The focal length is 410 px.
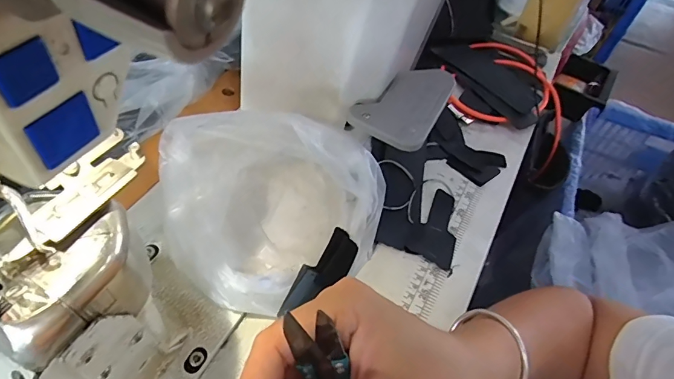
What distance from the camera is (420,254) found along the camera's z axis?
14.92 inches

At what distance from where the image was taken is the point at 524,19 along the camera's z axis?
598mm

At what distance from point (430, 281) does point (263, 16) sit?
26.6 centimetres

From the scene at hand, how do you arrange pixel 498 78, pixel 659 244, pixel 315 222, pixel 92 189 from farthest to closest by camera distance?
pixel 659 244 → pixel 498 78 → pixel 315 222 → pixel 92 189

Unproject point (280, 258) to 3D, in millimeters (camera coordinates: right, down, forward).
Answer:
(-49, 60, 355)

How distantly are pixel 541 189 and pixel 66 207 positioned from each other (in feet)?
1.607

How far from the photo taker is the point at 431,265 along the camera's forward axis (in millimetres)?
375

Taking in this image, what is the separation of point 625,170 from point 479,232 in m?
0.659

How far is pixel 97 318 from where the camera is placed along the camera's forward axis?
0.168m

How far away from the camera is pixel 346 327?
16.3cm

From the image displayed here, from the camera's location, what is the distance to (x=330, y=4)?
29.7cm

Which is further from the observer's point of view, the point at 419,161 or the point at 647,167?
the point at 647,167

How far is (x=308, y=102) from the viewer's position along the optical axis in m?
0.374

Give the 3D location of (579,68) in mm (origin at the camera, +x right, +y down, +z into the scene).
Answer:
(426, -212, 722)

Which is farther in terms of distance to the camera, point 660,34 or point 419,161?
point 660,34

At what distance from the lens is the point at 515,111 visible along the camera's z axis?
1.599 feet

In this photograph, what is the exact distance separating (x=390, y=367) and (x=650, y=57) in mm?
1943

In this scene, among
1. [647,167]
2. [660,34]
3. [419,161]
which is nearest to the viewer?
[419,161]

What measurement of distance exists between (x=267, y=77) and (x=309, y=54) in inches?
2.03

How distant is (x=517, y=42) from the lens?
0.581m

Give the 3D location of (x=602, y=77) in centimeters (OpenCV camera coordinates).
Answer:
(45.9, -19.3, 70.8)

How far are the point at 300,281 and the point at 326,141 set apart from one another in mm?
117

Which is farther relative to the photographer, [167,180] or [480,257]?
[480,257]
